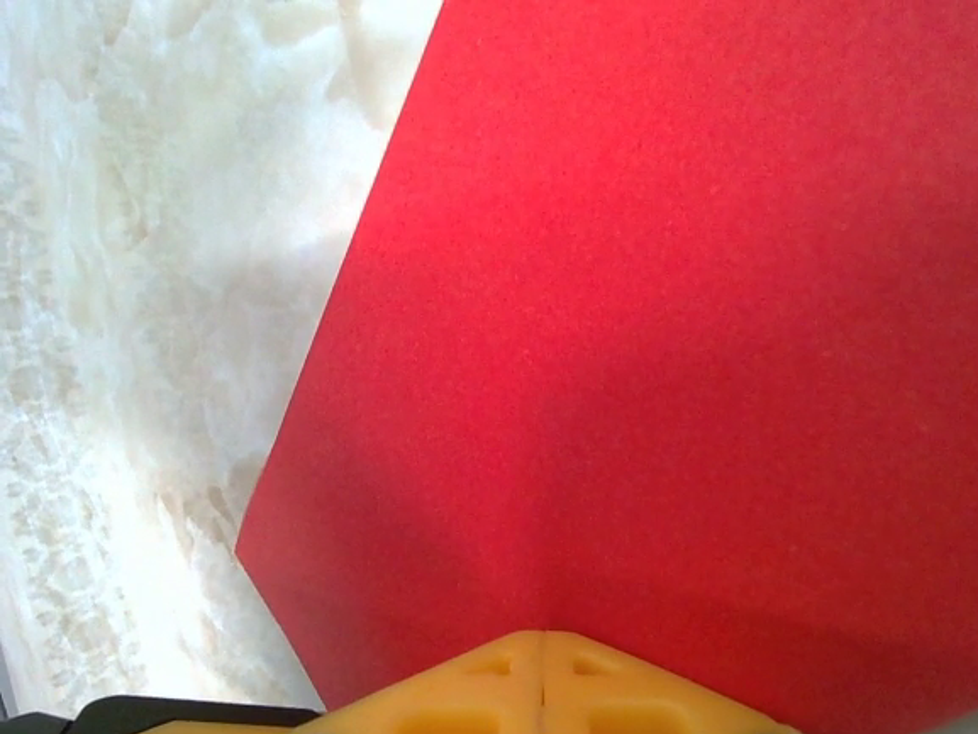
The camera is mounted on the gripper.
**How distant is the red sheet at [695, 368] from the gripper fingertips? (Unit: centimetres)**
5.0 centimetres

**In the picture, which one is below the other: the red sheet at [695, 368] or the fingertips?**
the fingertips

